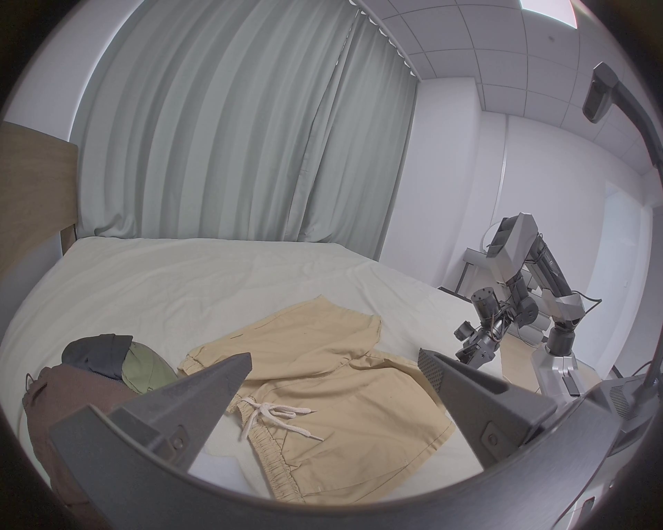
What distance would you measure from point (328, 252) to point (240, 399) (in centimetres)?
117.1

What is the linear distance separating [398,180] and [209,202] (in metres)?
2.052

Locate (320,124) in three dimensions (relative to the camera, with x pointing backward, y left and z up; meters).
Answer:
(-1.122, 0.078, 1.049)

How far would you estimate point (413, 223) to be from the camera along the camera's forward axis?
6.883ft

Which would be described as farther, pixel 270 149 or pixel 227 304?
pixel 270 149

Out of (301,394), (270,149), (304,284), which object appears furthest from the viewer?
(270,149)

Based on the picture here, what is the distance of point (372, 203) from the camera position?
1.932m

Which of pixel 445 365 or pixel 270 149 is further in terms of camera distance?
pixel 270 149

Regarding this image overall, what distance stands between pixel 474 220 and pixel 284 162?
241.1 centimetres

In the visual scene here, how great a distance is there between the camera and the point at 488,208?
186.0cm

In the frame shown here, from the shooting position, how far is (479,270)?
199.2 cm

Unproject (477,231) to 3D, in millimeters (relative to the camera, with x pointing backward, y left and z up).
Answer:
(-1977, -1966, 465)

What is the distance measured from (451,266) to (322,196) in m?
1.956

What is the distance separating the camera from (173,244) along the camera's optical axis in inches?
28.70

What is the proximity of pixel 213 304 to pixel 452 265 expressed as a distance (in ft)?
8.665

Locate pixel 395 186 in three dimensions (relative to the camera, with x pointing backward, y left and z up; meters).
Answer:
(-2.066, -0.809, 0.988)

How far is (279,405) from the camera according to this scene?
0.213 meters

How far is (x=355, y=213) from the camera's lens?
1.850 metres

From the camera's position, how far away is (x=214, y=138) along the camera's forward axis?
775 millimetres

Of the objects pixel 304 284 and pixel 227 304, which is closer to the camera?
pixel 227 304

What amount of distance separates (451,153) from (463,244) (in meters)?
1.201

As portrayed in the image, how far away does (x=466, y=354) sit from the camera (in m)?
0.303

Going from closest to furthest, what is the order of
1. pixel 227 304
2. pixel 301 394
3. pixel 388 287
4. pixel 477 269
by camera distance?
1. pixel 301 394
2. pixel 227 304
3. pixel 388 287
4. pixel 477 269
